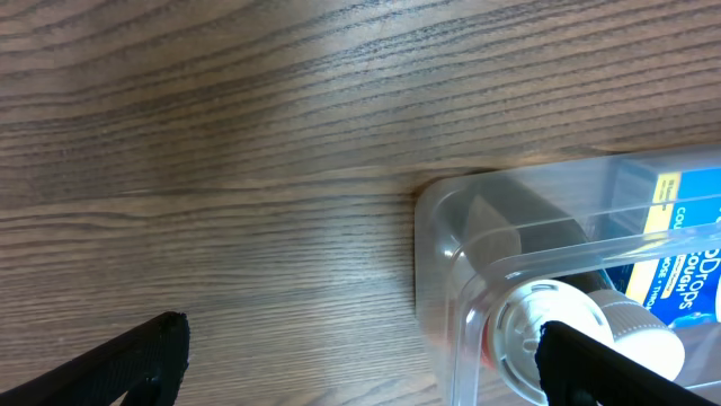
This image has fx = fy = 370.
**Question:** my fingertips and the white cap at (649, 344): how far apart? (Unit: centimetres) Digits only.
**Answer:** 8.7

